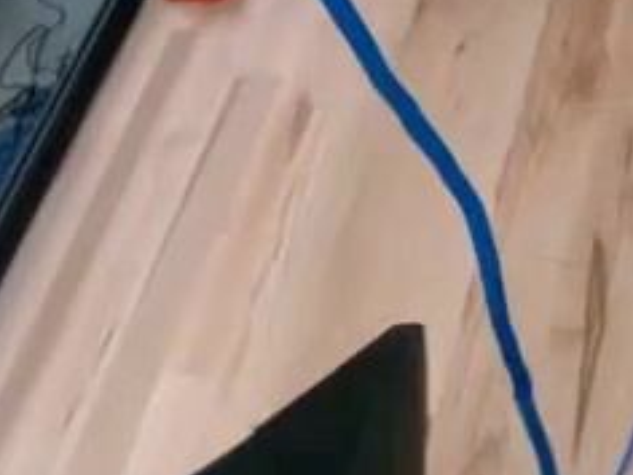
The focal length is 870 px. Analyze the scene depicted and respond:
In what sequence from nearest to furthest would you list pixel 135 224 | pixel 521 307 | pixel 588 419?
1. pixel 588 419
2. pixel 521 307
3. pixel 135 224

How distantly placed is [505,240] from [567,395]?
0.278 ft

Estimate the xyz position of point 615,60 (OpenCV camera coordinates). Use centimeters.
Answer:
(14.9, -8.9, 41.5)

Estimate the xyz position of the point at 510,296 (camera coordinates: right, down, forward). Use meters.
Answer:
(0.089, 0.027, 0.390)

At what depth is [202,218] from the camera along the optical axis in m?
0.540

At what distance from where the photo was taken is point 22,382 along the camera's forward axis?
562mm

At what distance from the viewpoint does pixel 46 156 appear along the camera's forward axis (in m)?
0.655

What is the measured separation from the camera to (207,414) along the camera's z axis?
46.4 cm

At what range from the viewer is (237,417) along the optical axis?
17.83 inches

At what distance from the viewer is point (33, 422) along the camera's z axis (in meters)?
0.539

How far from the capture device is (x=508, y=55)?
459 millimetres

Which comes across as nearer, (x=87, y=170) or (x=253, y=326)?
(x=253, y=326)

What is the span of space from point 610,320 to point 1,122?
2.293 meters

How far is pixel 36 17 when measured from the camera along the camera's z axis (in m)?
2.612

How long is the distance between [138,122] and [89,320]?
0.488ft

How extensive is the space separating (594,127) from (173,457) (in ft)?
0.883

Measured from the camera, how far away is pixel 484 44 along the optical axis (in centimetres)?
47.1

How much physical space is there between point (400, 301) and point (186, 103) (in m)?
0.251

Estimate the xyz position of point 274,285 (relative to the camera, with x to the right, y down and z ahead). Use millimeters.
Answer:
(-20, 26, 479)

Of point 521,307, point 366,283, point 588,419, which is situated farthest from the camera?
point 366,283

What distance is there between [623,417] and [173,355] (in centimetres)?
25.8

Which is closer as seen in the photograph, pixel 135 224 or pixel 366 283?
pixel 366 283
